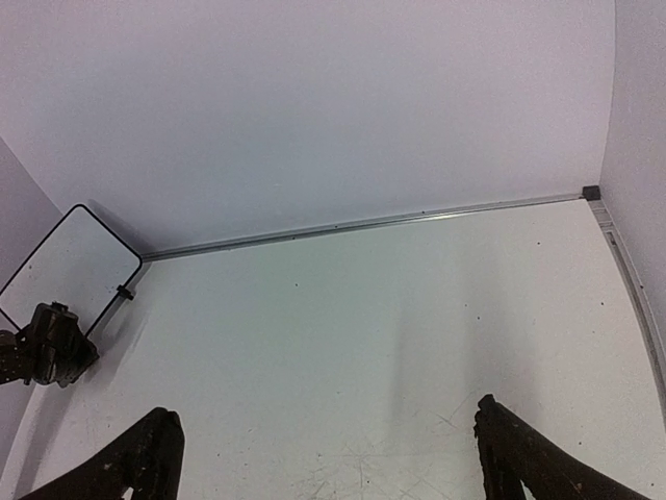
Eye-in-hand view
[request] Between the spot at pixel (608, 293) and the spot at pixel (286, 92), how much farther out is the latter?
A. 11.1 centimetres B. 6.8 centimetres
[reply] A
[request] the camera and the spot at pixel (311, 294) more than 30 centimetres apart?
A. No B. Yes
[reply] B
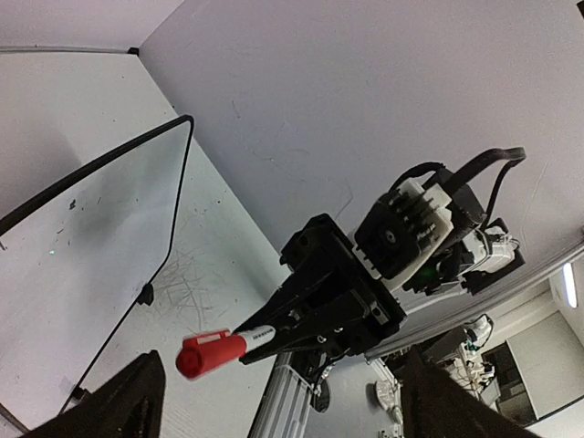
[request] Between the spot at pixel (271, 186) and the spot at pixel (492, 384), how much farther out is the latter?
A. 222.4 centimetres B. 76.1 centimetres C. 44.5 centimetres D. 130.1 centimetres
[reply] D
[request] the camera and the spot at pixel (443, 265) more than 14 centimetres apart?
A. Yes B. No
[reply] A
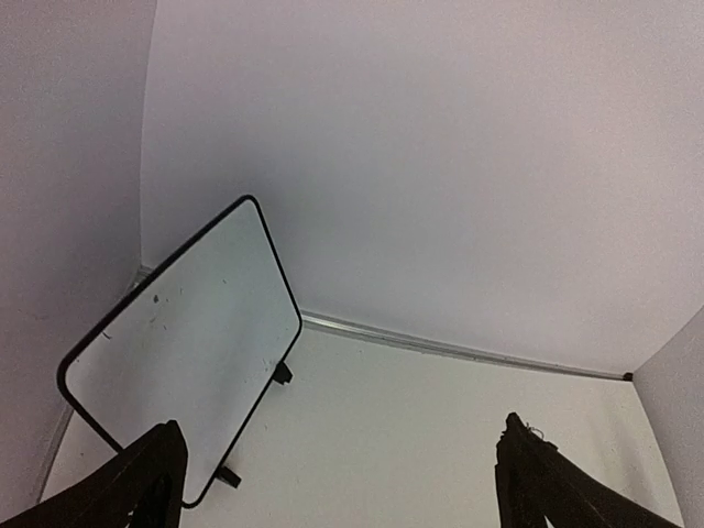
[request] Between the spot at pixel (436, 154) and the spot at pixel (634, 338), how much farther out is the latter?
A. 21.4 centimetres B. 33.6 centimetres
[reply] A
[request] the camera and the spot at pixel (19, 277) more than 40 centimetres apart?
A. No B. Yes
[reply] A
